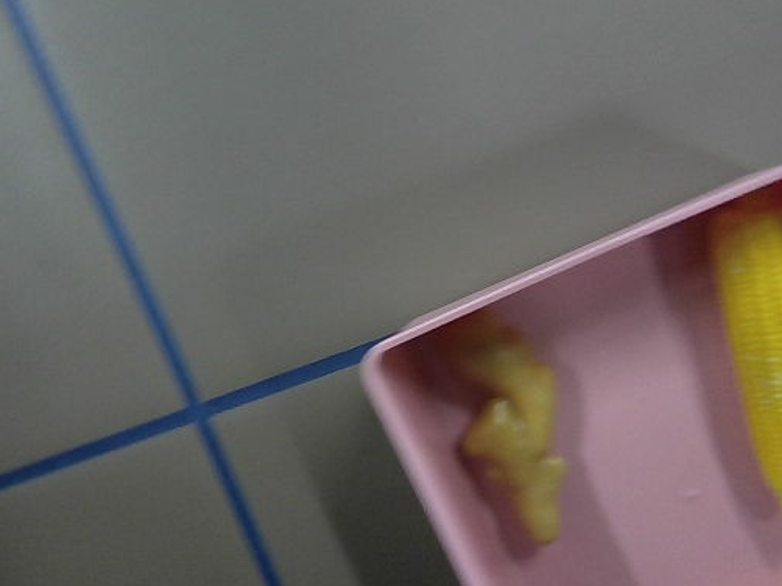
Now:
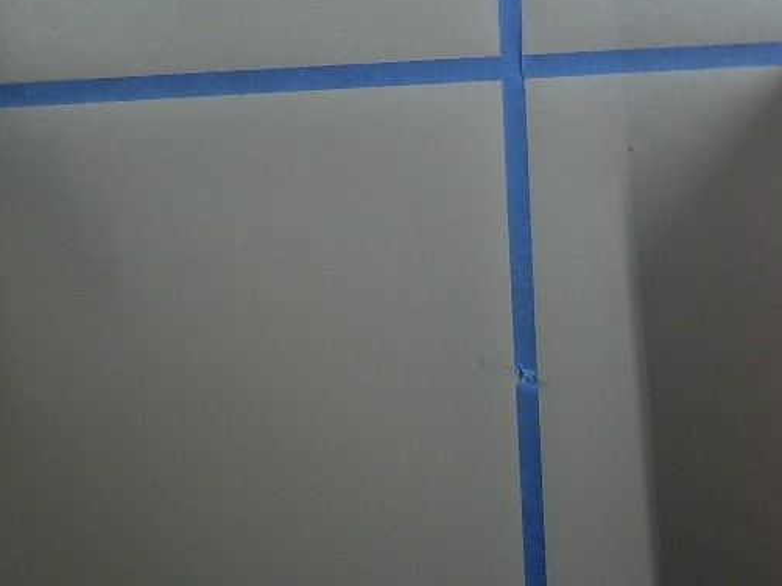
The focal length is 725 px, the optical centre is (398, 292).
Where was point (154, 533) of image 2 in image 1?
out of view
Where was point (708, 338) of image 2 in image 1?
[411, 555]
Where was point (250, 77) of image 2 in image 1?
[43, 465]
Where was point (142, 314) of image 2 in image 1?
out of view
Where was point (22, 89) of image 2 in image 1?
out of view
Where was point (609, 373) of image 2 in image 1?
out of view
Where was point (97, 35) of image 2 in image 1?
out of view
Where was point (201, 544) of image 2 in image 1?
out of view
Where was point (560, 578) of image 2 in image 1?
out of view
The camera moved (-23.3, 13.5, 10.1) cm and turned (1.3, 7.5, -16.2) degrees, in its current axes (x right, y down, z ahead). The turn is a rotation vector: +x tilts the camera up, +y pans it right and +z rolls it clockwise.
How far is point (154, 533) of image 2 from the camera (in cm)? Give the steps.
In image 1: out of view, so can't triangulate
Depth ~ 32.3 cm
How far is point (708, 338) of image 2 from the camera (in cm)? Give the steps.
In image 1: (411, 555)
Lens distortion: small
Without the rotation = (411, 555) rotated by (-1.3, -7.5, 16.2) degrees = (239, 557)
Shift in x = 239 - 708 = -469 px
Pixels from centre = 239 - 398 = -159 px
Depth = (focal length * move right - pixels from centre * move ahead) / shift = (725 * (-23.3) - (-159) * 10.1) / (-469) = (-16892.5 - (-1605.9)) / (-469) = -15286.6 / (-469) = 32.6 cm
